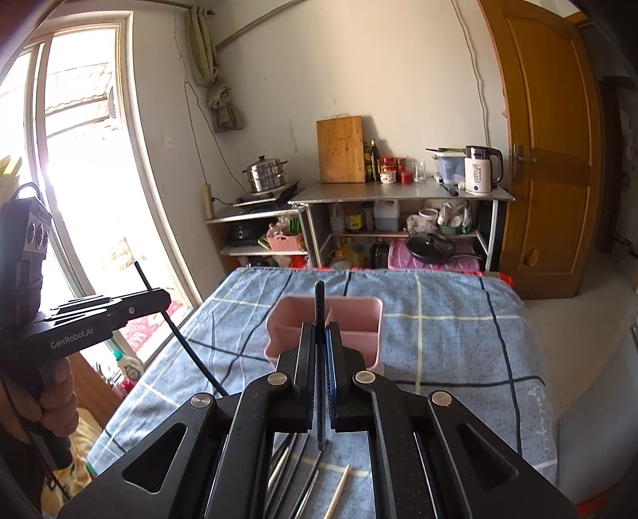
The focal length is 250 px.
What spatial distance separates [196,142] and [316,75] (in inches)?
36.06

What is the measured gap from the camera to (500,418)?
0.740 ft

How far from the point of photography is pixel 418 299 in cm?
49.3

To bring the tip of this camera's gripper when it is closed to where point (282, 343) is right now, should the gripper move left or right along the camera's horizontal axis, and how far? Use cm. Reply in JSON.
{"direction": "left", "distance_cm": 5.1}

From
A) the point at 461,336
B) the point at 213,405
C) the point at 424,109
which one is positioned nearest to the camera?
the point at 213,405

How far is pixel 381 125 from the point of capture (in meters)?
1.337

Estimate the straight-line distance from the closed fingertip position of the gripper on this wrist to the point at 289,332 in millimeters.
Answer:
209

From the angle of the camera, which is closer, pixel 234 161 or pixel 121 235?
pixel 234 161

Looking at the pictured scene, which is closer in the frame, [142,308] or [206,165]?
[142,308]

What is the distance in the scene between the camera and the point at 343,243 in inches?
67.59

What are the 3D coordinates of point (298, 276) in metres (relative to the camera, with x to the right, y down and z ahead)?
(-0.052, 0.022, 0.661)

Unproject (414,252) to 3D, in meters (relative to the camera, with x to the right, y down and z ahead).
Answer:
(0.522, -0.082, 1.252)

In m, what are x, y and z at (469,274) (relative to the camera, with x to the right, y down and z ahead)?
(0.375, 0.014, 0.522)

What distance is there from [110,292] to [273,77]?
329.4cm

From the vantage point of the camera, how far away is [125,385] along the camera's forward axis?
0.890 metres

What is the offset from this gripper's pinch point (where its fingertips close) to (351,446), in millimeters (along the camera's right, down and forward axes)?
(45, 203, 137)

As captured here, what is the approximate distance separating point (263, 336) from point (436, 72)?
166.5cm

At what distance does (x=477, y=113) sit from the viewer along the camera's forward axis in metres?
1.056

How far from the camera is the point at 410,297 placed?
50.5 cm

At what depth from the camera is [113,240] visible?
2927mm

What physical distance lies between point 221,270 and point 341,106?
143.0cm

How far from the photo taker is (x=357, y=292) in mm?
552

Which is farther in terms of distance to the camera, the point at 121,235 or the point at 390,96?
the point at 121,235

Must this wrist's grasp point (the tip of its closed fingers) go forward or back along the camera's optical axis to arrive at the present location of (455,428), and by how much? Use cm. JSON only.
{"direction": "back", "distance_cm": 8.1}

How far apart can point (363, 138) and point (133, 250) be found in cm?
383.3

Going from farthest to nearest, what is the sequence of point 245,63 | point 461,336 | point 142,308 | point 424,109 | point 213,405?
1. point 245,63
2. point 424,109
3. point 461,336
4. point 142,308
5. point 213,405

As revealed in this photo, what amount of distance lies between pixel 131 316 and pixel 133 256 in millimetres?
4378
